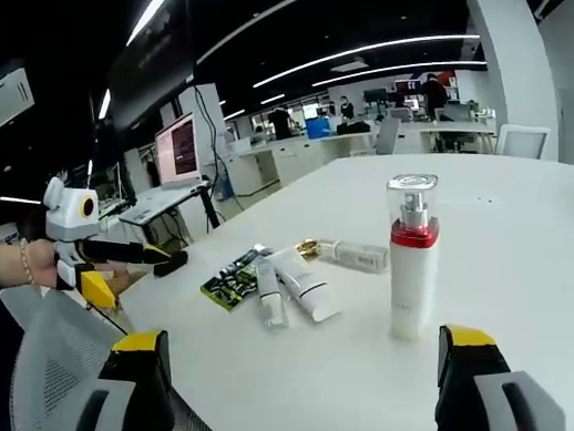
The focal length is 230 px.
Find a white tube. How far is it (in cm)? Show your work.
Location: (313, 295)
Edges: (292, 294), (315, 276)
Size in pixels = √((315 − 292)² + (294 − 276)²) = 29 px
Real size ≈ 3.9 cm
Distance from the camera = focal length × real size / size in pixels = 230 × 3.9 / 29 = 30.9 cm
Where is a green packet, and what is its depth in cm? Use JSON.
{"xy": [234, 283], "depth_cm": 39.1}
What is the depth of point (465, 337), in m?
0.075
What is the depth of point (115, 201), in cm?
118.9
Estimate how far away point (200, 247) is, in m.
0.580
